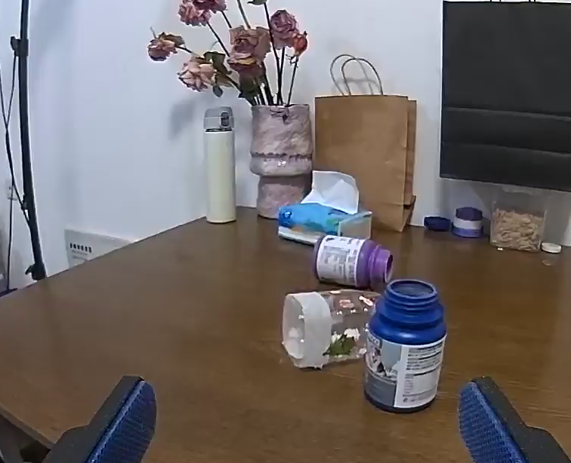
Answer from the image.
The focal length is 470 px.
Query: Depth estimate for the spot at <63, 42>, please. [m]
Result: Somewhere near 1.331 m.
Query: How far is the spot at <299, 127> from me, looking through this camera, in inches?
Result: I'd say 36.7 in.
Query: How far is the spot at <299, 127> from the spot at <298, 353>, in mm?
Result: Around 594 mm, point to point.
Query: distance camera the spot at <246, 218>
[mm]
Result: The depth is 990 mm.
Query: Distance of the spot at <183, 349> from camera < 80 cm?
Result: Yes
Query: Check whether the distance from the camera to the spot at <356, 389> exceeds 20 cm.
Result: Yes
